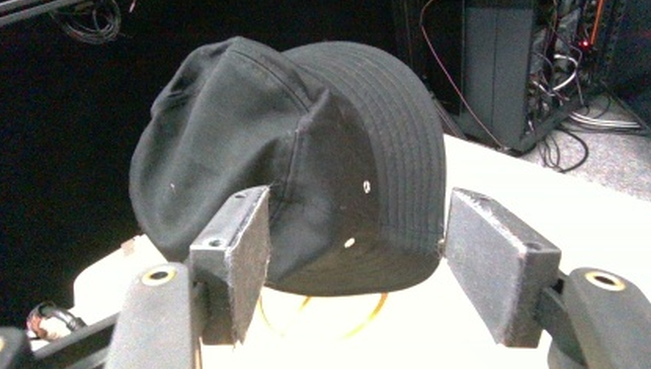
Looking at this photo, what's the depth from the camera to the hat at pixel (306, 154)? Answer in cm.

Seen from the camera, the hat at pixel (306, 154) lies at a depth of 21.6cm.

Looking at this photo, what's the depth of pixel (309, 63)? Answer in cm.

Seen from the camera, pixel (309, 63) lies at a depth of 31.4cm.

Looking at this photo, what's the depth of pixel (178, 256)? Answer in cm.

Seen from the camera, pixel (178, 256) lies at a depth of 24.1cm.

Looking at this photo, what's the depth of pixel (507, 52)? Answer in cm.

Seen from the camera, pixel (507, 52) lies at a depth of 120.6cm.

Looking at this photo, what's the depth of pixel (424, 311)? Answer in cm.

Seen from the camera, pixel (424, 311) lies at a depth of 33.9cm.

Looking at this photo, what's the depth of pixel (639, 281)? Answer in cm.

Seen from the camera, pixel (639, 281) lies at a depth of 30.7cm.

